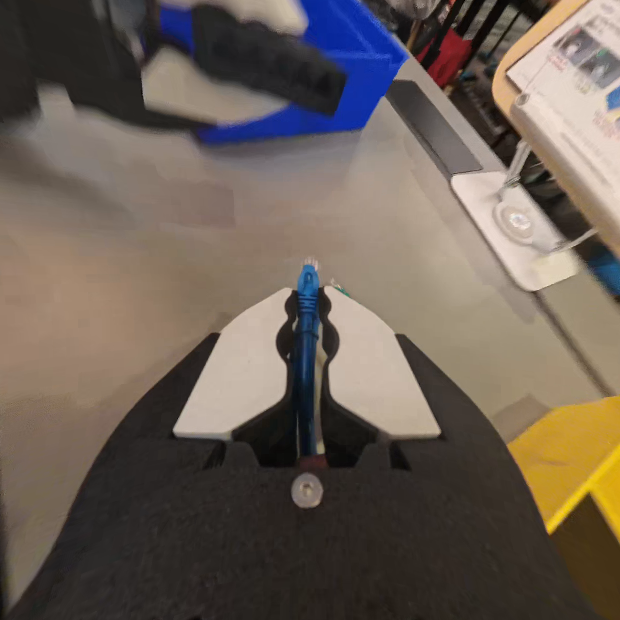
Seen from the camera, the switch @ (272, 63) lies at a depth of 6 inches.
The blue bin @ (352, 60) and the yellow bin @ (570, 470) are 18 inches apart.
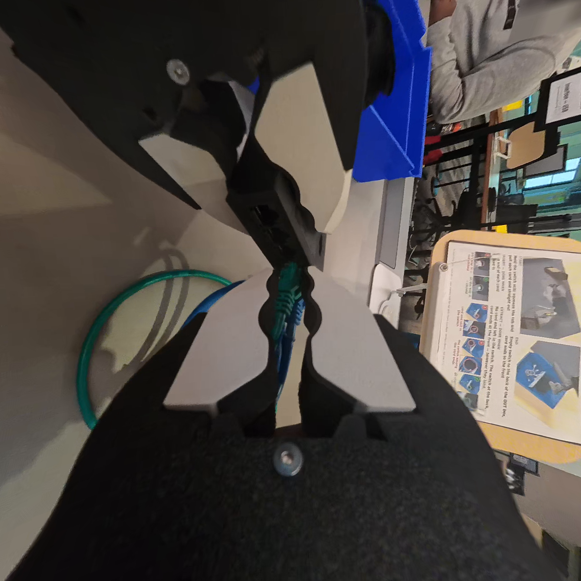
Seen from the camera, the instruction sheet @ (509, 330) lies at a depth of 15 inches.
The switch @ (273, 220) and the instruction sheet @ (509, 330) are 18 inches apart.
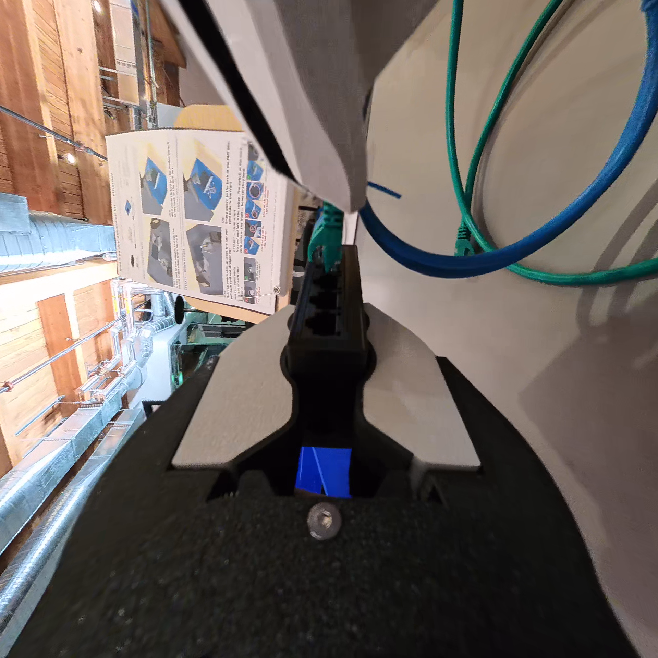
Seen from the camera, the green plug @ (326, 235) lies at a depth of 4 inches.
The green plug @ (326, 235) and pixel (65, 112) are 232 inches apart.
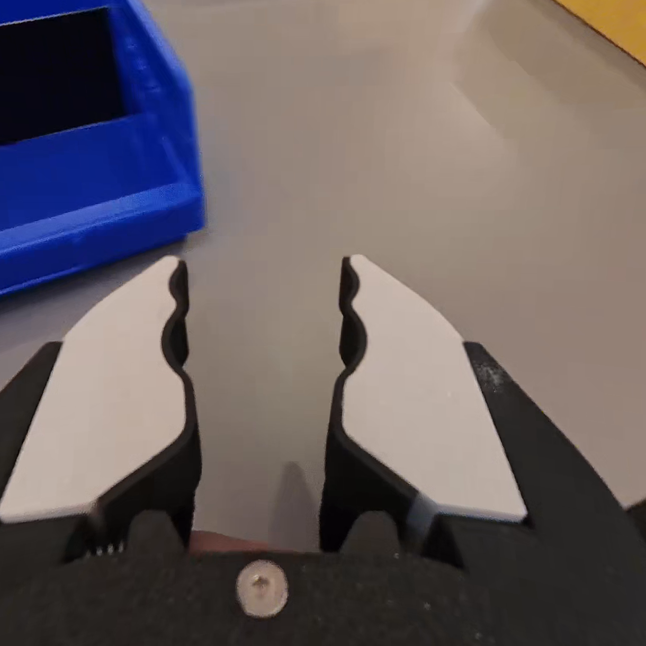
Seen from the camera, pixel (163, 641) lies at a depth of 2 inches.
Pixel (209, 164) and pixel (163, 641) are 11 inches apart.
